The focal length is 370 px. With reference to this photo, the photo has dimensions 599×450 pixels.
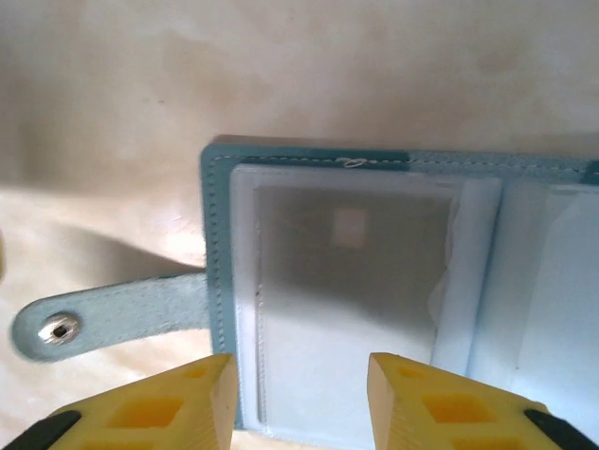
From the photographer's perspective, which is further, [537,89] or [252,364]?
[252,364]

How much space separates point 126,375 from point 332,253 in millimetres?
98

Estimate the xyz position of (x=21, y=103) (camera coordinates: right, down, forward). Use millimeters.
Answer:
(-85, -37, 114)

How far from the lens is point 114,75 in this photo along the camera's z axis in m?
0.106

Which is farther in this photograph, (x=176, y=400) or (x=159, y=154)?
(x=159, y=154)

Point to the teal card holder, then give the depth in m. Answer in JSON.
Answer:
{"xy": [216, 245], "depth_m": 0.114}

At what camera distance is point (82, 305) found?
0.124m

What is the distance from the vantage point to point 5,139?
0.119m

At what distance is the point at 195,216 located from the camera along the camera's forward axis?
4.59 inches

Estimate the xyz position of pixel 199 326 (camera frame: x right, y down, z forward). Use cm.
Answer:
(-3.4, 3.4, 12.4)

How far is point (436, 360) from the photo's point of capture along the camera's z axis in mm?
113

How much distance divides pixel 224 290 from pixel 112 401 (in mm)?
53

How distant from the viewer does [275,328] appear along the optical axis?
0.382 ft

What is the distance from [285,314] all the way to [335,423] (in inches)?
1.80

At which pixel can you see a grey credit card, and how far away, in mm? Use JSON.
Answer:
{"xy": [348, 273], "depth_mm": 109}

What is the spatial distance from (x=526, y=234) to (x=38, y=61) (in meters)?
0.146

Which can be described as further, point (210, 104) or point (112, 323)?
point (112, 323)

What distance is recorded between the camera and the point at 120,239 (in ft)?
0.406

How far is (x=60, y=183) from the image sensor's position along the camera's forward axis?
0.121 m
